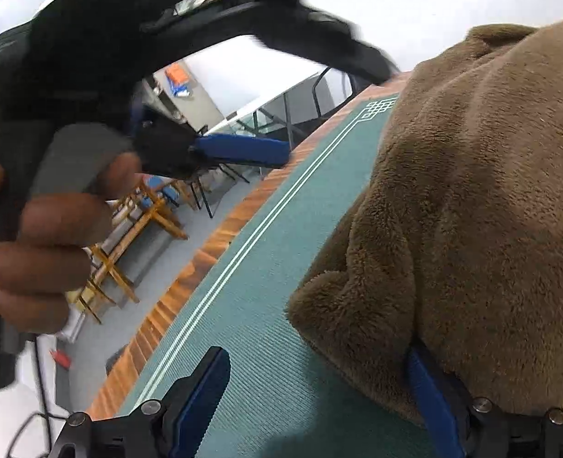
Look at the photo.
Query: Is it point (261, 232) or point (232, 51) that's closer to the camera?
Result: point (261, 232)
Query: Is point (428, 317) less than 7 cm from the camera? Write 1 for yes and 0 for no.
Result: 0
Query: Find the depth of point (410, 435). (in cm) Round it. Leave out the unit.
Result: 9
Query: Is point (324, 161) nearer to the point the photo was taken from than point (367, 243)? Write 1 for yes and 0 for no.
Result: 0
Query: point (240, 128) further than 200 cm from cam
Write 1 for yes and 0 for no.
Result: 1
